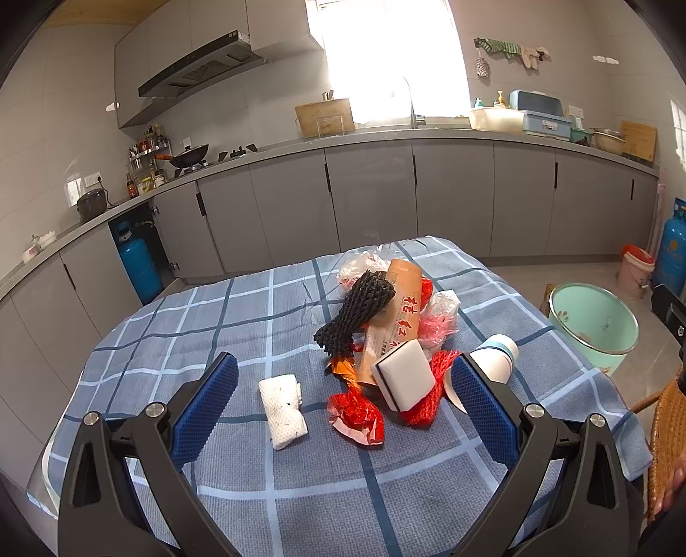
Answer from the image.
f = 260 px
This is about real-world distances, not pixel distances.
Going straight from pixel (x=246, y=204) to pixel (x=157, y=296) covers 0.98 meters.
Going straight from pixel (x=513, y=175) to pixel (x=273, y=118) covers 1.58 meters.
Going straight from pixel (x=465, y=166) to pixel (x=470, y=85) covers 0.80 meters.
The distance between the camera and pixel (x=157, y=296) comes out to 1.57 meters.
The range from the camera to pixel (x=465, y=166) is 1.10 meters.
